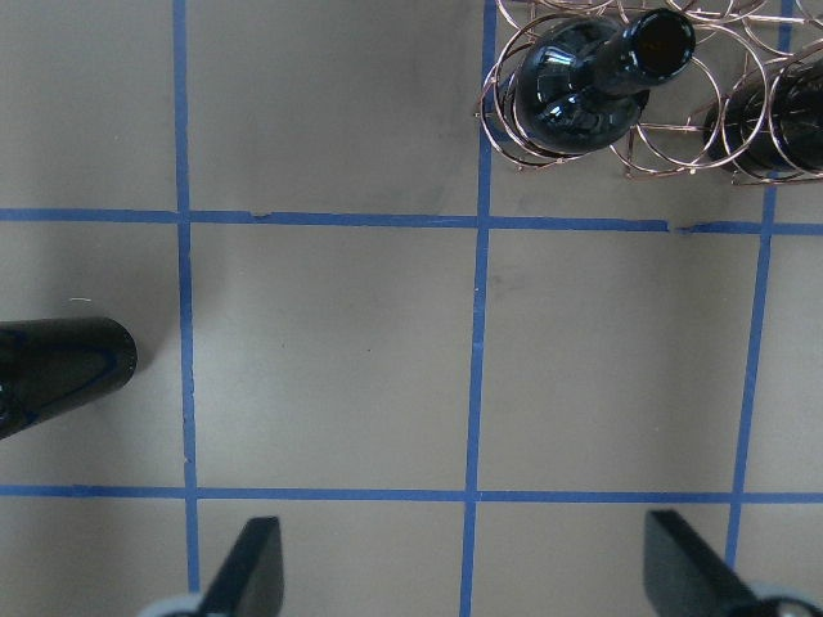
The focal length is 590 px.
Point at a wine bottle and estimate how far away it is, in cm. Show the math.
Location: (584, 77)
Edge pixels: (550, 28), (642, 108)
Apparent size = sqrt((642 - 550)^2 + (108 - 28)^2) = 122 px
Actual size: about 6.5 cm
Distance = focal length * actual size / apparent size = 590 * 6.5 / 122 = 31.4 cm
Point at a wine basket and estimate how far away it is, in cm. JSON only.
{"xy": [678, 144], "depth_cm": 48.3}
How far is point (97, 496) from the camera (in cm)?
51.7
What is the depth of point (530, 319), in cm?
50.2
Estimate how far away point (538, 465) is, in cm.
52.1
